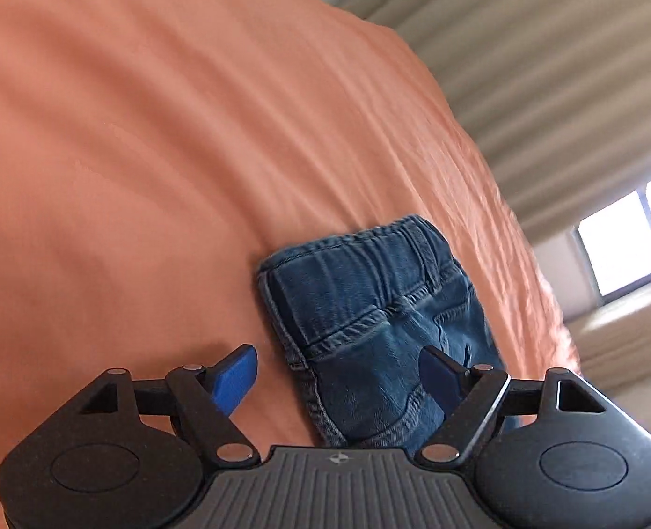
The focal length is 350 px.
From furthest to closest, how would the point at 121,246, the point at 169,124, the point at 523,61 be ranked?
the point at 523,61
the point at 169,124
the point at 121,246

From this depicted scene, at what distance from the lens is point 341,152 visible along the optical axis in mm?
269

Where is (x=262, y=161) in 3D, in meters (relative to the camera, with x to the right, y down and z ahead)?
(-0.038, -0.061, 0.202)

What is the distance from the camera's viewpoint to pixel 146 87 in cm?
15.2

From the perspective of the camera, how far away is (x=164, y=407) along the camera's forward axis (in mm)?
86

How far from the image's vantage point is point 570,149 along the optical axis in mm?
1065

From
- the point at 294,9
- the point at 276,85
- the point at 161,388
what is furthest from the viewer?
the point at 294,9

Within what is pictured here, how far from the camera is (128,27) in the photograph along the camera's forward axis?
5.89 inches

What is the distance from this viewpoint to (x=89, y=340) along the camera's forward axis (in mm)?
106

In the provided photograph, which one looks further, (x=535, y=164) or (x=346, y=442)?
(x=535, y=164)

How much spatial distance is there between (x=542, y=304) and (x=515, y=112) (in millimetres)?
833

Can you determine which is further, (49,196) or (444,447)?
(49,196)

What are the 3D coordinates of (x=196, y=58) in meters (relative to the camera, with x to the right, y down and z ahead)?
(-0.084, -0.132, 0.185)

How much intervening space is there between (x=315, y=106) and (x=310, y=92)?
0.016 metres

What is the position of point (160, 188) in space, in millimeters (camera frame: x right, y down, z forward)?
(-78, -36, 149)

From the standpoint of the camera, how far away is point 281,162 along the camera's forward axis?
0.214 meters

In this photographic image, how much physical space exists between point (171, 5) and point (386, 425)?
0.307 metres

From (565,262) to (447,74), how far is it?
41.21 inches

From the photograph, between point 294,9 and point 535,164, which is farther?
point 535,164

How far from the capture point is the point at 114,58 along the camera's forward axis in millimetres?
139

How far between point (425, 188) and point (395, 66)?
0.939 feet

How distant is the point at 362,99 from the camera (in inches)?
13.15

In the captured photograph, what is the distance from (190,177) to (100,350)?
3.75 inches
